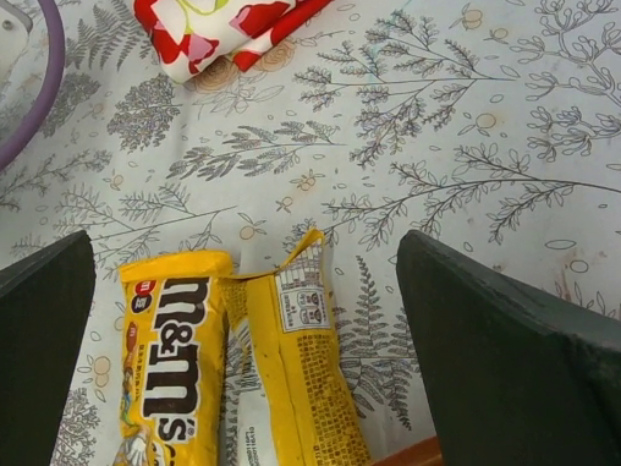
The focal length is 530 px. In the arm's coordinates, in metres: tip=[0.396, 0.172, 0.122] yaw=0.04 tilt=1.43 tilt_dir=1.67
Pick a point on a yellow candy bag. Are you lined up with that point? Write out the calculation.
Yellow candy bag: pixel (175, 281)
Going straight down, the gripper lands at: (353, 338)
Error right in the picture ≈ -0.085 m
Error up in the picture ≈ 0.034 m
Picture right, in the arm's axes = (cos(yaw), sin(yaw)) = (cos(0.04), sin(0.04)) = (0.999, 0.040)
Picture up, in the arm's axes = (-sin(yaw), cos(yaw)) = (-0.040, 0.999)
Move = error right · picture right + error up · picture up = -0.085 · (0.999, 0.040) + 0.034 · (-0.040, 0.999) = (-0.086, 0.031) m
Goal = tip + move = (0.396, 0.172) + (-0.086, 0.031) = (0.310, 0.203) m
Distance to move = √((-0.086)² + 0.031²) = 0.091 m
Lined up (within 0.02 m)? 0.091 ≥ 0.02, so no
